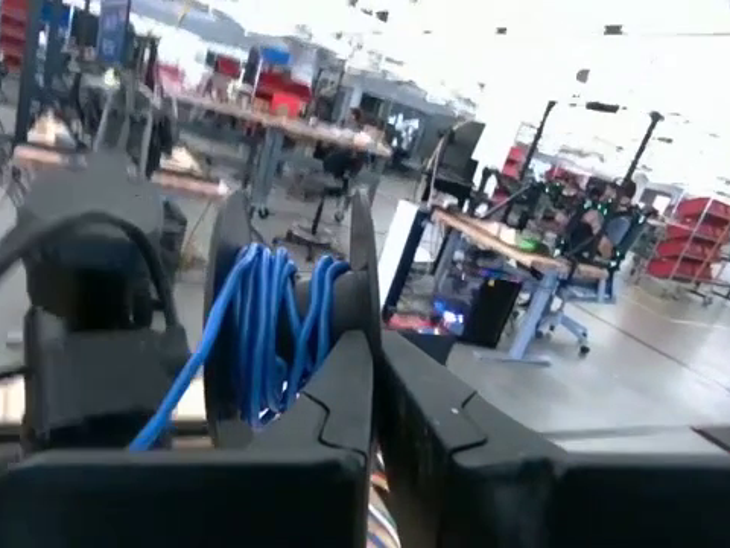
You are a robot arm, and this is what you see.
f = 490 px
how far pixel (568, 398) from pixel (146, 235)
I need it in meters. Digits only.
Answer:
3.18
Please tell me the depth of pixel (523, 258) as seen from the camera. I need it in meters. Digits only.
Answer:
2.95
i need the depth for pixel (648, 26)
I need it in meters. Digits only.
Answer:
3.70
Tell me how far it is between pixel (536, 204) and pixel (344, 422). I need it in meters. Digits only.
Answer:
3.79
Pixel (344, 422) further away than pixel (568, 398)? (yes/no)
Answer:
No
